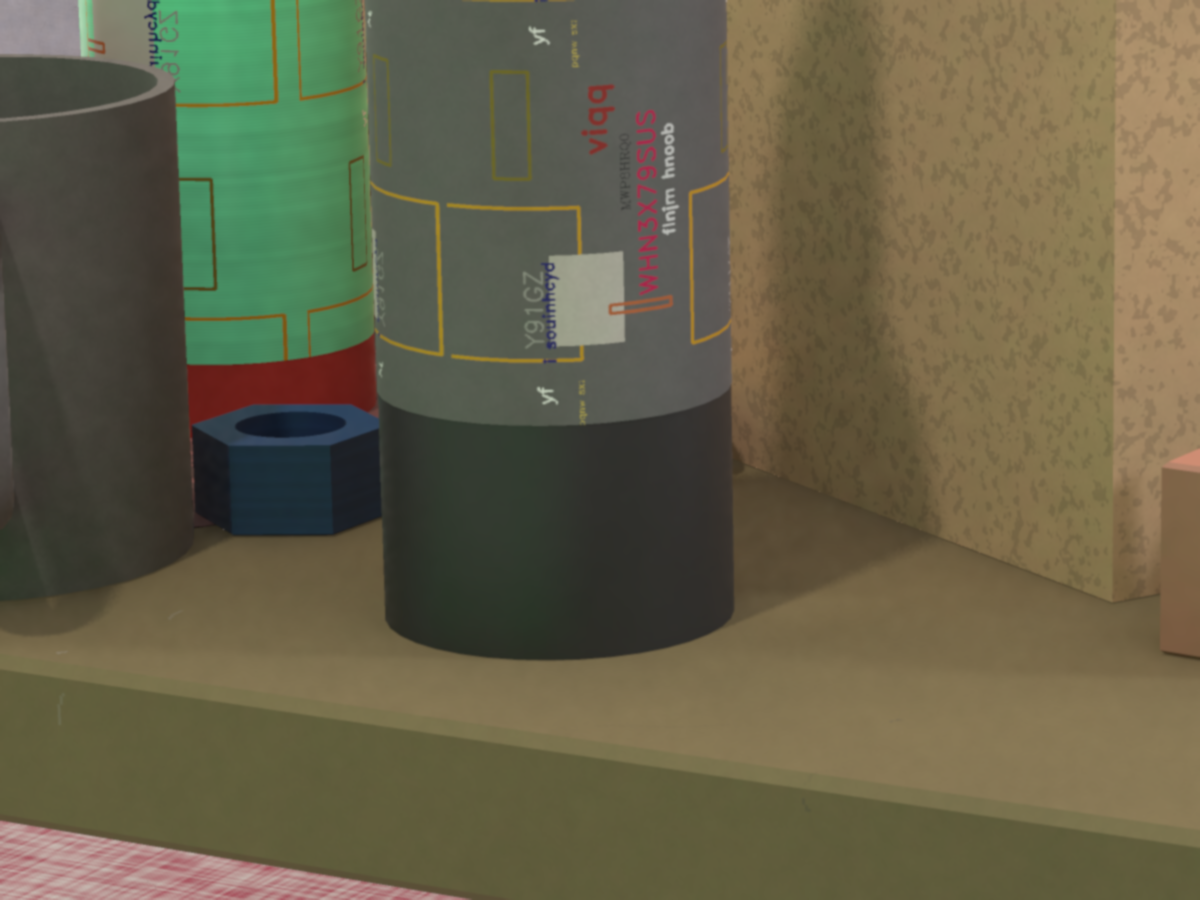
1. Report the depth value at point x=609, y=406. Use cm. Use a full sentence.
The z-distance from the camera to point x=609, y=406 is 77 cm.
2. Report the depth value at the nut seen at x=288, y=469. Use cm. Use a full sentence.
The z-distance from the camera to the nut seen at x=288, y=469 is 86 cm.
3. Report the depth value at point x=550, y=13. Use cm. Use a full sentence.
The z-distance from the camera to point x=550, y=13 is 76 cm.
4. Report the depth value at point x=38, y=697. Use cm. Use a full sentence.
The z-distance from the camera to point x=38, y=697 is 79 cm.
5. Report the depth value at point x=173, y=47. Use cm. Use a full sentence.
The z-distance from the camera to point x=173, y=47 is 92 cm.
